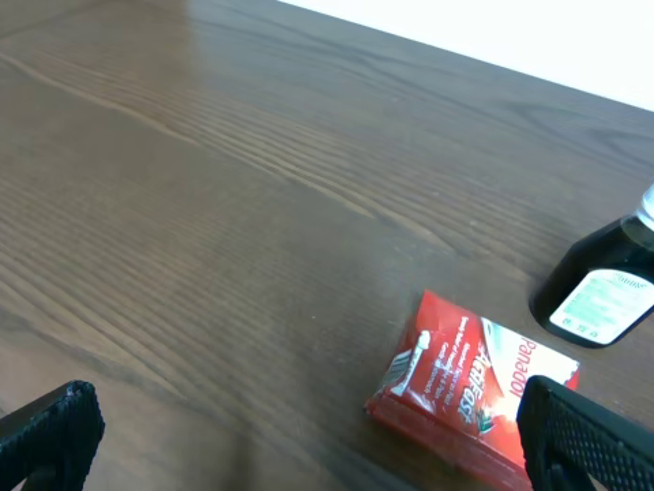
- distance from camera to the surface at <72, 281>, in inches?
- 10.2 inches
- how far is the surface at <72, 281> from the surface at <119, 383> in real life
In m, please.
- 0.078 metres
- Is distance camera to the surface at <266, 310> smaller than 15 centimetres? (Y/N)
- N
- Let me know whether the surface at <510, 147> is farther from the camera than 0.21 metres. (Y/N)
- Y
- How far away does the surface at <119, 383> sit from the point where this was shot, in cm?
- 22.2 centimetres
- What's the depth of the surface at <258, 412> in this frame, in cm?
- 22.3 centimetres
